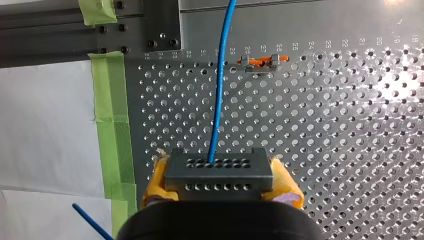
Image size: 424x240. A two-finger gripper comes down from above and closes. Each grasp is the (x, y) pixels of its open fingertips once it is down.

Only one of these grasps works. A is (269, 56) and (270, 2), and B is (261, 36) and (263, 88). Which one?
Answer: B

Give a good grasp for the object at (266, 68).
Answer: [[263, 45], [263, 79]]

